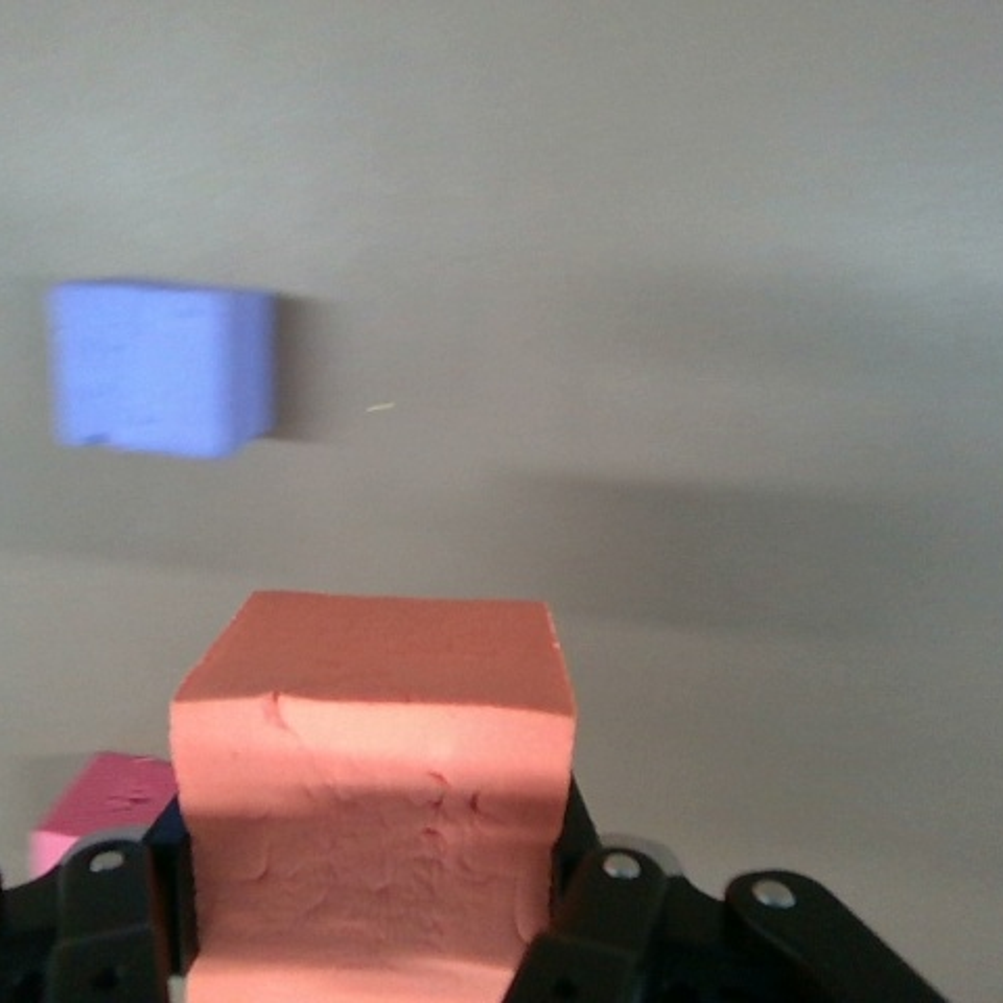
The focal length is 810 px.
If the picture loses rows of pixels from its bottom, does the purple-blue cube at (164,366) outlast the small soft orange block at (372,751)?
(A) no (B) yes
B
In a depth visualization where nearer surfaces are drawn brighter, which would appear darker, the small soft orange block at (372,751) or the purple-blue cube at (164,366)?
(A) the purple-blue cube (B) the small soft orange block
A
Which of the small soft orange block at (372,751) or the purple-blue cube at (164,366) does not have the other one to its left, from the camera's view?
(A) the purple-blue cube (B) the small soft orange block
A
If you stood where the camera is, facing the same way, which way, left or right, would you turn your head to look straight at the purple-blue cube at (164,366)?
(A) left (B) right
A
